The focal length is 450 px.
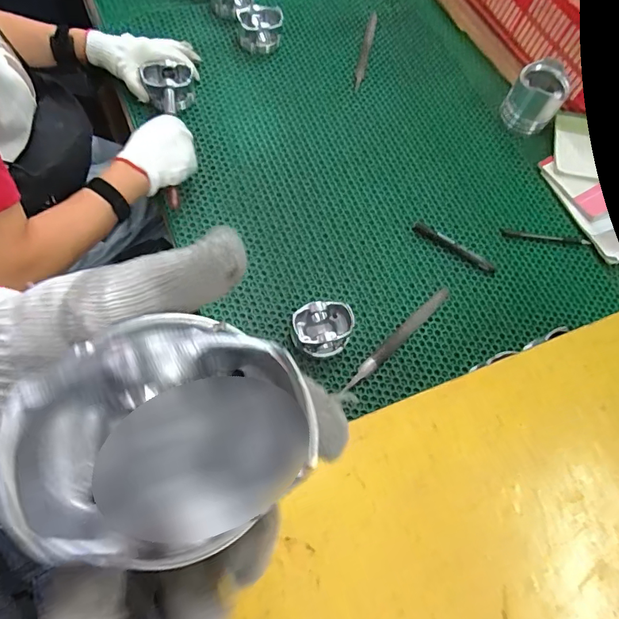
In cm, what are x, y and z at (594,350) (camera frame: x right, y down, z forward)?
(30.7, 4.4, 48.2)

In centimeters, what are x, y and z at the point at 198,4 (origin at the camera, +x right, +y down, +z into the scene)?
(-21.2, -58.3, 85.5)

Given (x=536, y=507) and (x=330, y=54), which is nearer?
(x=536, y=507)

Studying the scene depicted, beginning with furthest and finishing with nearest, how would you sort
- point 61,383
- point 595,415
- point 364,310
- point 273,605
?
point 364,310 > point 595,415 > point 273,605 > point 61,383

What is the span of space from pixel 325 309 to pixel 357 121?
1.287ft

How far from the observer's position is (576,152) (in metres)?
0.793

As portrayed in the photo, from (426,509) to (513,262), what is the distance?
46.3 cm

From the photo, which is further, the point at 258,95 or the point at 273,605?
the point at 258,95

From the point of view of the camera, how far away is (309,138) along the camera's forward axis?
0.774 metres

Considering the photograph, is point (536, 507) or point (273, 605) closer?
point (273, 605)

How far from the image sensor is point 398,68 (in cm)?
87.1

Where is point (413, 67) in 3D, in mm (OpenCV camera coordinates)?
(205, -477, 880)

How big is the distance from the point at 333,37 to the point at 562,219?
55.1 cm

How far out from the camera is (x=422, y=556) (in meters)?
0.393

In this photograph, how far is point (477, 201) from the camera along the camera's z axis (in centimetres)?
76.1

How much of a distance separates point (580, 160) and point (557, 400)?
1.741 feet

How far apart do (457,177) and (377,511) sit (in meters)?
0.589

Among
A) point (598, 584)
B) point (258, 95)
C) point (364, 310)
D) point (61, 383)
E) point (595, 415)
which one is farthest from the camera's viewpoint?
point (258, 95)

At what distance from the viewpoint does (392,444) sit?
1.395ft

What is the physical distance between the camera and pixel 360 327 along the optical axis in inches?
25.52

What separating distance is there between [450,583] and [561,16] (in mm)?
959

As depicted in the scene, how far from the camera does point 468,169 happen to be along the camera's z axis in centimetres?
78.6

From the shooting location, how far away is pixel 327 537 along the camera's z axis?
38.8cm
